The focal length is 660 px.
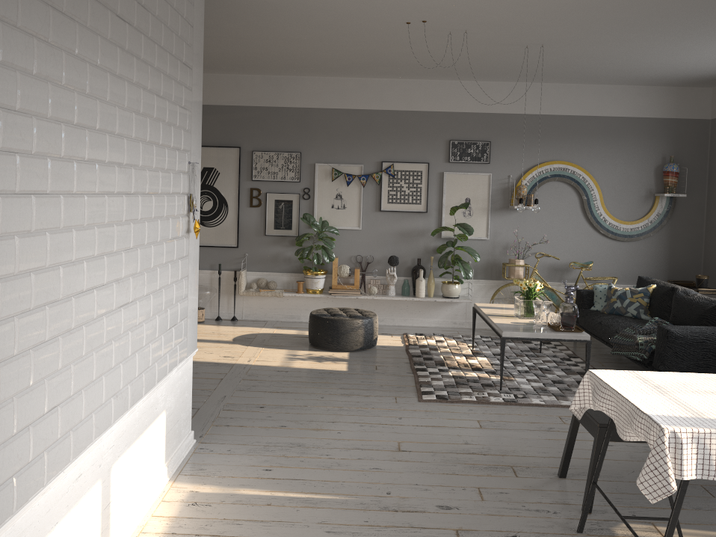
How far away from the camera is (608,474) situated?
3.97 metres

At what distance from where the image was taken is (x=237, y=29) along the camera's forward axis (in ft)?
18.6

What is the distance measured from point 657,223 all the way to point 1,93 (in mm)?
7723

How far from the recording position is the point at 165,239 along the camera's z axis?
338 cm

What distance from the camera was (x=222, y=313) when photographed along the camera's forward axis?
323 inches

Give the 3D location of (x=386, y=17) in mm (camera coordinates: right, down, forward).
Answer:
(229, -1992, 5143)

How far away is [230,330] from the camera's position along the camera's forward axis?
7.56 metres

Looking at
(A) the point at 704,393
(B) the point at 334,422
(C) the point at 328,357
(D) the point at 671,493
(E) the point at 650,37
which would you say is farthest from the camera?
(C) the point at 328,357

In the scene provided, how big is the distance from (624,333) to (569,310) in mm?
1002

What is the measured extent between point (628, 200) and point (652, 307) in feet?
5.67

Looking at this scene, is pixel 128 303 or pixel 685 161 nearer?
pixel 128 303

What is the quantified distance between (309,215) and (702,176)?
4742mm

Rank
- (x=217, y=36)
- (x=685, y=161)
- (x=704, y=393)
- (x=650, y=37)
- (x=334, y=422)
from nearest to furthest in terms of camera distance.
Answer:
(x=704, y=393) < (x=334, y=422) < (x=650, y=37) < (x=217, y=36) < (x=685, y=161)

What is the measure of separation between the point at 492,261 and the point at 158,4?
19.0 ft

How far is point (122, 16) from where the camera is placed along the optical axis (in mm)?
2639

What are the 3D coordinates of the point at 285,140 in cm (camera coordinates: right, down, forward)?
(-88, -155, 797)

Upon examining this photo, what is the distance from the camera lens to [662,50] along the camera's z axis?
600 centimetres

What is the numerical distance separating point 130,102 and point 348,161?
17.5ft

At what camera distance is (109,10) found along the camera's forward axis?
2.50 metres

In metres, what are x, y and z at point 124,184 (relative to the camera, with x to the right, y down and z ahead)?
(-0.98, -0.35, 2.76)

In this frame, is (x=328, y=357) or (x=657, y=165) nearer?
(x=328, y=357)

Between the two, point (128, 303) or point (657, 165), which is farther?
point (657, 165)

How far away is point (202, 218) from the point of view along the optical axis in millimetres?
8073
